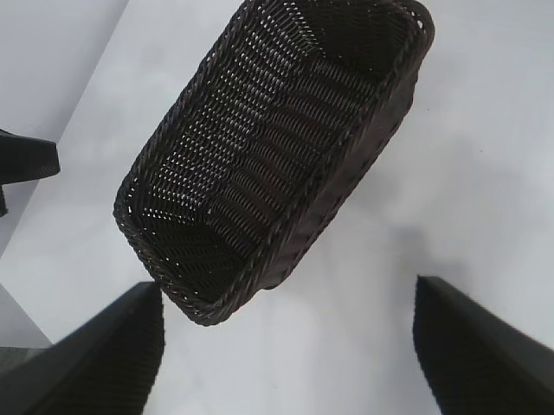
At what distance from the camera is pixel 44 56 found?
2.244ft

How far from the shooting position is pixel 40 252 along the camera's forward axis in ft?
2.027

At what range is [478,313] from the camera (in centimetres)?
9.6

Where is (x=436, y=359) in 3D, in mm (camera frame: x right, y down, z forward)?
(38, 39, 107)

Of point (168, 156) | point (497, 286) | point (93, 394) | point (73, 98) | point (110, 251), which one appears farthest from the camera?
point (73, 98)

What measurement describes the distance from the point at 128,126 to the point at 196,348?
0.343 metres

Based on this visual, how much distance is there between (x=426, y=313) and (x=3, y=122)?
2.383 feet

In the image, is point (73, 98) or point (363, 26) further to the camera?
point (73, 98)

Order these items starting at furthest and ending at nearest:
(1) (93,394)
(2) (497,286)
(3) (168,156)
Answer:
(3) (168,156) > (2) (497,286) > (1) (93,394)

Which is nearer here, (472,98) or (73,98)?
(472,98)

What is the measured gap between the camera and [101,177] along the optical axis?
2.015ft

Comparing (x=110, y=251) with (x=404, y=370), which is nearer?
(x=404, y=370)

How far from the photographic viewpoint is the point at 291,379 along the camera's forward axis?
0.371 meters

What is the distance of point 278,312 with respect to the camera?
0.400 meters

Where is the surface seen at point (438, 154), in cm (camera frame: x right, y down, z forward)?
(13.5, -3.7, 37.9)

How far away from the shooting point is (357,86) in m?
0.424

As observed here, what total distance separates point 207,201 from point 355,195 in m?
0.155

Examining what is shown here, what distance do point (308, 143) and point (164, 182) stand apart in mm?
143

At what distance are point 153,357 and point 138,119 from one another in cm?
55.6

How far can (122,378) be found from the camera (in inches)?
3.74

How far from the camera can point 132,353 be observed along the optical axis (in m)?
0.099

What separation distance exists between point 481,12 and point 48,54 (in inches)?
23.93

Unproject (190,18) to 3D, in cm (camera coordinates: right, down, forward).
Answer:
(-13.0, -26.3, 65.3)
